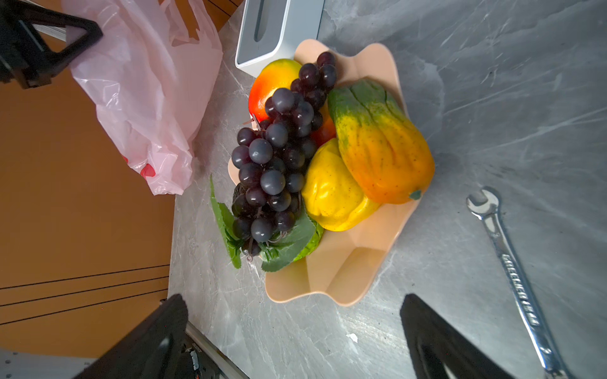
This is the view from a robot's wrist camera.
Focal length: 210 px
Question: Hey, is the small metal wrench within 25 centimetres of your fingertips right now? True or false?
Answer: true

